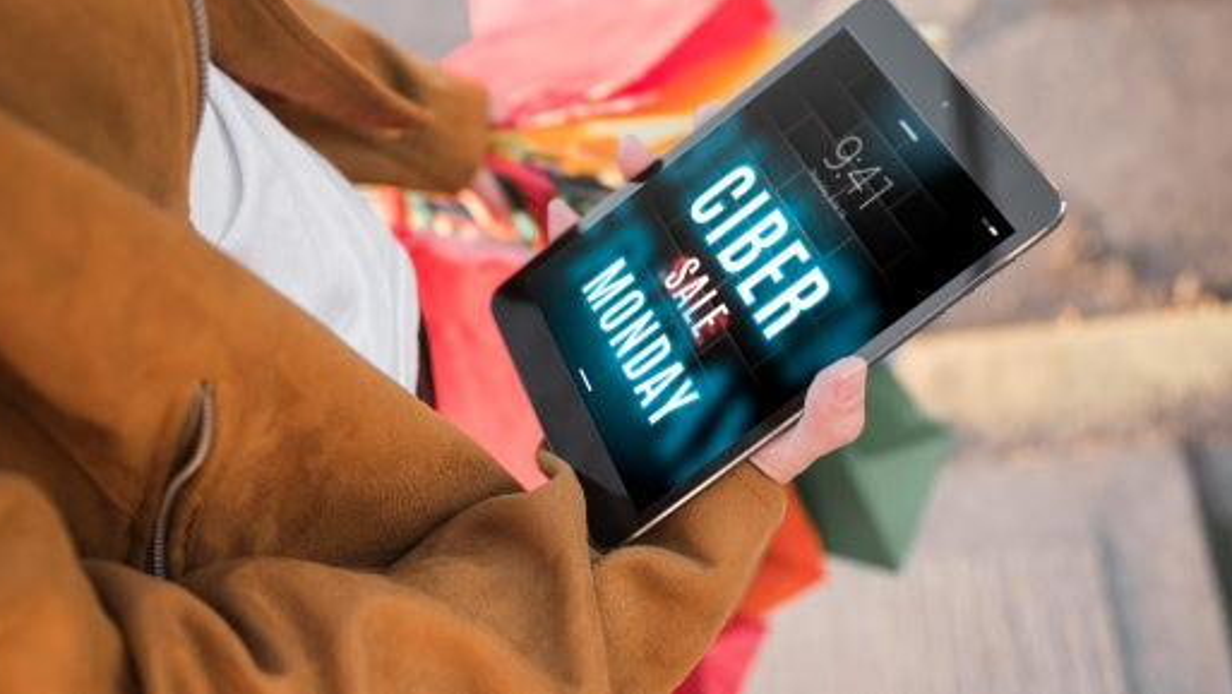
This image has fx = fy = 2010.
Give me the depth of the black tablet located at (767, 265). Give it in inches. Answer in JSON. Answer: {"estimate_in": 28.7}
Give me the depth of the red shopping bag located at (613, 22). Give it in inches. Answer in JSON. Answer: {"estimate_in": 36.6}
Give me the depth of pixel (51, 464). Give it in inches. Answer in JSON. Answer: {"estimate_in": 23.3}
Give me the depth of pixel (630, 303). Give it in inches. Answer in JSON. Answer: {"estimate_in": 29.5}
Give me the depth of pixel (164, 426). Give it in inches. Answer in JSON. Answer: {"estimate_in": 23.5}
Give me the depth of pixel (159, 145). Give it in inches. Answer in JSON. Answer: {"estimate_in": 23.7}
